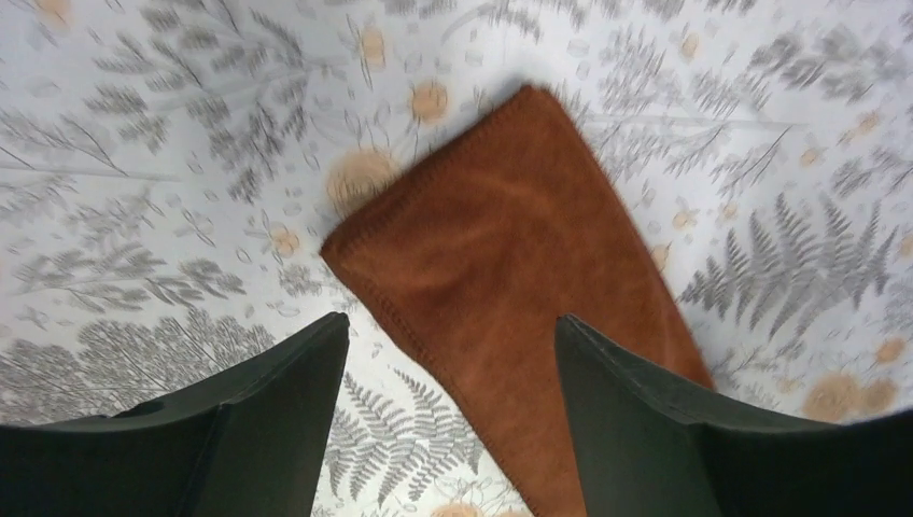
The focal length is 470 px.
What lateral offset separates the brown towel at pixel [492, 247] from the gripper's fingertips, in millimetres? Roughly 21 millimetres to the right for the brown towel at pixel [492, 247].
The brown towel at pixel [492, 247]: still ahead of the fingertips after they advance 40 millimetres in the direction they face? yes
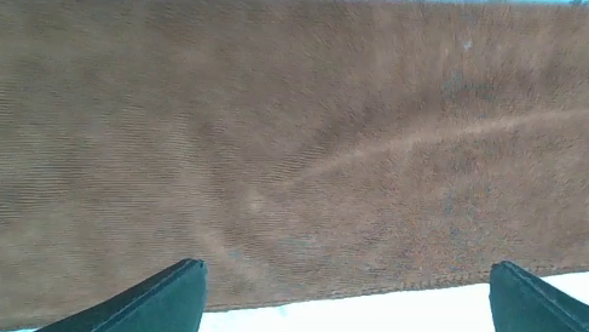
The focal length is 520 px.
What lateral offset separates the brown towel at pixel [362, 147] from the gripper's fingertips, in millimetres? Roughly 5 millimetres to the right for the brown towel at pixel [362, 147].
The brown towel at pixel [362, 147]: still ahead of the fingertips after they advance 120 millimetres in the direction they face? no
